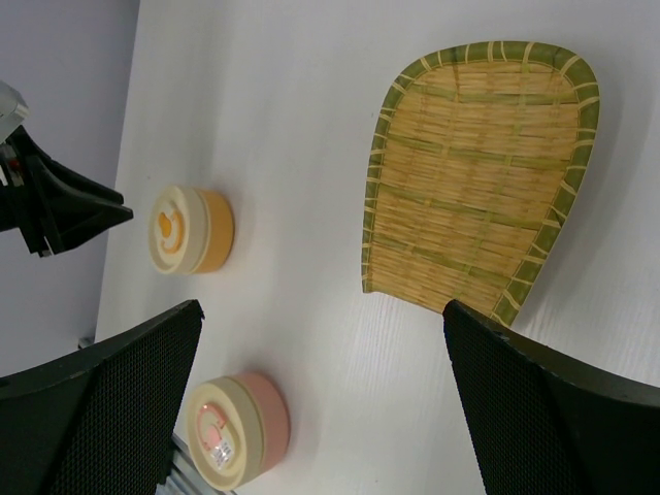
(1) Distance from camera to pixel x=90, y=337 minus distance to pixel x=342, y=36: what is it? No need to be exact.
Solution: About 0.44 metres.
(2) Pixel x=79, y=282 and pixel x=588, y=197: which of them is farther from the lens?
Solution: Pixel x=79, y=282.
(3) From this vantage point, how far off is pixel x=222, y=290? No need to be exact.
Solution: About 0.55 metres.
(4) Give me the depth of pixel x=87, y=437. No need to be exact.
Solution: About 0.08 metres.
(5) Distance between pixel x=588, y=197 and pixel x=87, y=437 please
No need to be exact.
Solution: About 0.31 metres.
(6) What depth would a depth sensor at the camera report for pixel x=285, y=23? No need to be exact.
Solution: About 0.48 metres.
